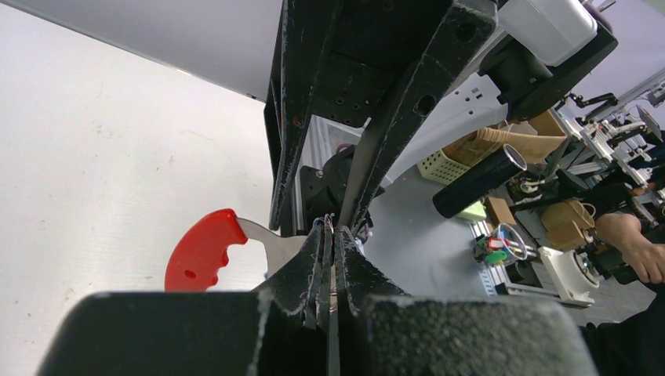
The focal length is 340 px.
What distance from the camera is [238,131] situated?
595 mm

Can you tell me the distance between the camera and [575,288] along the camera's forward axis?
0.910 m

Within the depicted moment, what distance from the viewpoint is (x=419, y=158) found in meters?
0.486

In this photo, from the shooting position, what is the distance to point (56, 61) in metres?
0.467

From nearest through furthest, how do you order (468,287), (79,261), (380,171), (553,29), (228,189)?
(380,171), (553,29), (79,261), (228,189), (468,287)

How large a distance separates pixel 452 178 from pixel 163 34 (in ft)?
2.315

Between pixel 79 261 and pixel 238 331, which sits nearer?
pixel 238 331

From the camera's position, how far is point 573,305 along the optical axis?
0.936 m

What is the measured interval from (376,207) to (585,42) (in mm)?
432

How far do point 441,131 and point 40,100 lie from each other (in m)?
0.513

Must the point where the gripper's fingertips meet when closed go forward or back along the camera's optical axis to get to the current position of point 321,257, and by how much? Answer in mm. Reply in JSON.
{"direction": "back", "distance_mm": 44}

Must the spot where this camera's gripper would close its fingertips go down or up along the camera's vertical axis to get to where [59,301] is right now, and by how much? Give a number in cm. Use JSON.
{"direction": "down", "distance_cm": 8.9}

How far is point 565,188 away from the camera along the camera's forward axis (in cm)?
331.3

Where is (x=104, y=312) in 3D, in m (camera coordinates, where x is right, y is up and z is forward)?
(-0.022, -0.012, 0.032)

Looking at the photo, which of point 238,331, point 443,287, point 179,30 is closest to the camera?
point 238,331

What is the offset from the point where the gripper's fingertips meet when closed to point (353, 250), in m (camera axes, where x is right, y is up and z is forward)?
(0.007, -0.001, -0.040)

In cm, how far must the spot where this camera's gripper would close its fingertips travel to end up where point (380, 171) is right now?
3.7

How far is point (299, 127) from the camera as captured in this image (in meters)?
0.153

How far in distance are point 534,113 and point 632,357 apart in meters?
0.719

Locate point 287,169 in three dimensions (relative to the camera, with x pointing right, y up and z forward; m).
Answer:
(-0.023, 0.010, 0.160)

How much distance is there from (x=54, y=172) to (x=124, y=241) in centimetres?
11.3

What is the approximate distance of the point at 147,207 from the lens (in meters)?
0.426

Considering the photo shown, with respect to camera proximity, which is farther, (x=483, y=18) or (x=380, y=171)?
(x=380, y=171)

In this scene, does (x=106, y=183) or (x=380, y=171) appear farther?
(x=106, y=183)

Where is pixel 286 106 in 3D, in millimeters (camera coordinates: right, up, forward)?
(-22, 38, 151)

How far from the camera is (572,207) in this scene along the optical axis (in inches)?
131.72

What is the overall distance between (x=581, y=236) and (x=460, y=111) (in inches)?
141.52
